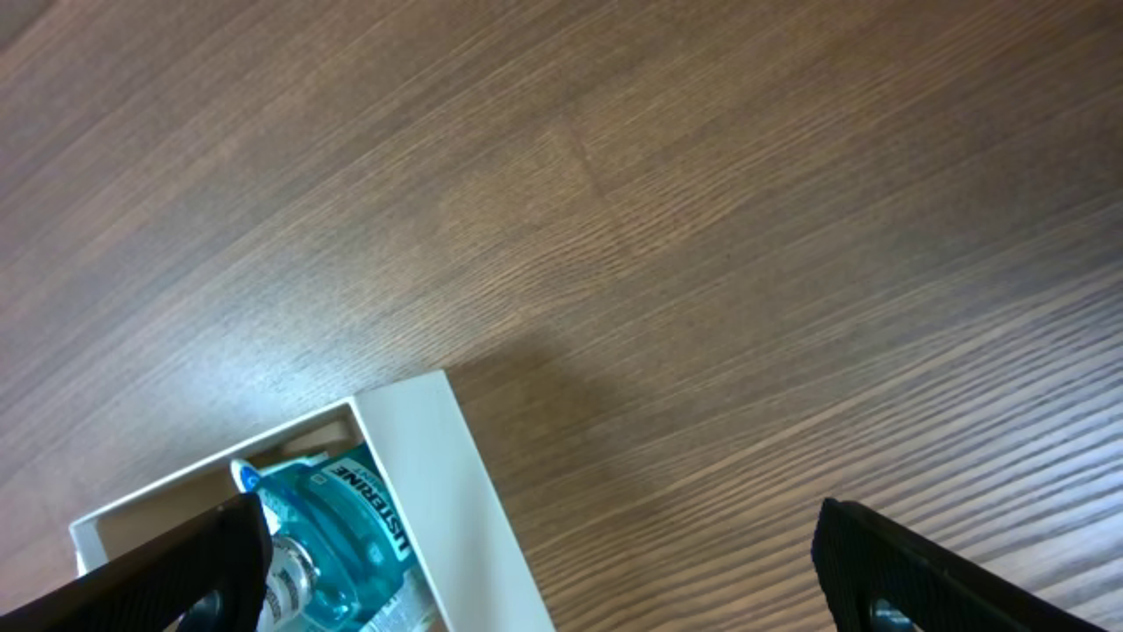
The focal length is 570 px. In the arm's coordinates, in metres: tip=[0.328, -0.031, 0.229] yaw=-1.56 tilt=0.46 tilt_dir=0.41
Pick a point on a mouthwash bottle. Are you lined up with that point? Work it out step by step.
Mouthwash bottle: at (334, 525)
Going straight down, the gripper lands at: (636, 370)
Gap right in the picture ≈ -0.118 m
Gap up in the picture ≈ -0.056 m
Picture right, in the arm's axes = (cos(yaw), sin(yaw)) = (cos(-1.56), sin(-1.56)) = (0.011, -1.000)
Picture up, in the arm's axes = (-sin(yaw), cos(yaw)) = (1.000, 0.011)
Move = gap right · picture right + gap up · picture up = -0.118 · (0.011, -1.000) + (-0.056) · (1.000, 0.011) = (-0.057, 0.117) m
New position = tip + move = (0.328, -0.031) + (-0.057, 0.117) = (0.271, 0.086) m
Length of the move = √((-0.057)² + 0.117²) = 0.130 m
Lined up (within 0.02 m)? 0.130 ≥ 0.02, so no
